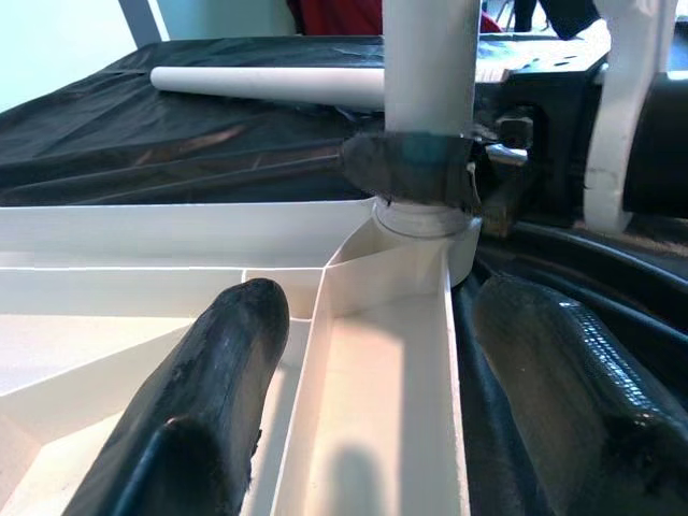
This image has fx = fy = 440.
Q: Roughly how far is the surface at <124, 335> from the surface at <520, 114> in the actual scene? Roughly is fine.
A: 19 cm
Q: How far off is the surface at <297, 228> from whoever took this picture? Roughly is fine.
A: 22 cm
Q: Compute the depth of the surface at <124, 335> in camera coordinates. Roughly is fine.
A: 20 cm
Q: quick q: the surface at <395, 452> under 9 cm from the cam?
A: no
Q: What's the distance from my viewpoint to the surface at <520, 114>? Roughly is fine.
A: 14 cm
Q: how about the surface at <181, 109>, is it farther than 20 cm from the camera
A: yes
